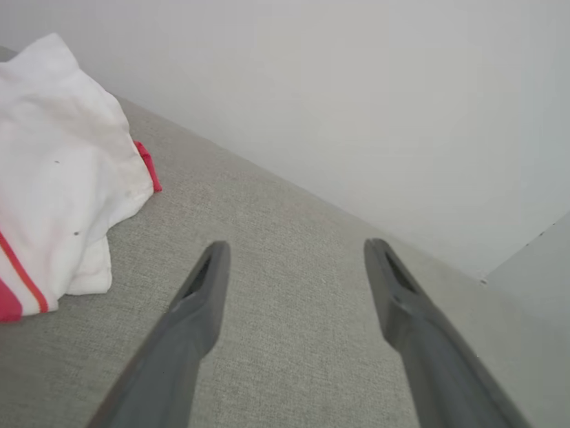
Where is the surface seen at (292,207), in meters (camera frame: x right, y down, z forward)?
(0.008, -0.007, 0.397)

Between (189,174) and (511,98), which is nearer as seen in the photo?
(189,174)

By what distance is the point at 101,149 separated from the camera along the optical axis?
0.771ft

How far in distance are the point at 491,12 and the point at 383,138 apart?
238 mm

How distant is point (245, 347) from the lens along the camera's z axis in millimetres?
235

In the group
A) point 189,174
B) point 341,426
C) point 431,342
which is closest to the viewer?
point 431,342

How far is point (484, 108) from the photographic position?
550mm

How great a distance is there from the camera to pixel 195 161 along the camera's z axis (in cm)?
37.3

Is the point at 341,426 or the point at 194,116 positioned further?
the point at 194,116

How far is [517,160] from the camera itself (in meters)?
0.61

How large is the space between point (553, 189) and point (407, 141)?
33.7 centimetres

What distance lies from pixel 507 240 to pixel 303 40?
0.61 metres

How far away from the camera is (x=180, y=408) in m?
0.07

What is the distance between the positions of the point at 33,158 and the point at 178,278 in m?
0.12

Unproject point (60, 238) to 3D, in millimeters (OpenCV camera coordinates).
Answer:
(-129, 14, 199)

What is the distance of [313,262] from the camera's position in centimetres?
33.7

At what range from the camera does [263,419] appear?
0.685ft

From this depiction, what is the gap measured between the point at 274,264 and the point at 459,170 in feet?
1.57

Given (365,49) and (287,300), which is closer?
(287,300)

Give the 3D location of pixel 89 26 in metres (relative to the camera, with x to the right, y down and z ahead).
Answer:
(-0.287, -0.275, 0.489)

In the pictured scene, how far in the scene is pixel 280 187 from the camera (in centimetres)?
42.3

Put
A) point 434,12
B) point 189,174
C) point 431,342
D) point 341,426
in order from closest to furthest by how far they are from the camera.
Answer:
point 431,342, point 341,426, point 189,174, point 434,12

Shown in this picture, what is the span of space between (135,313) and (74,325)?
0.108 ft
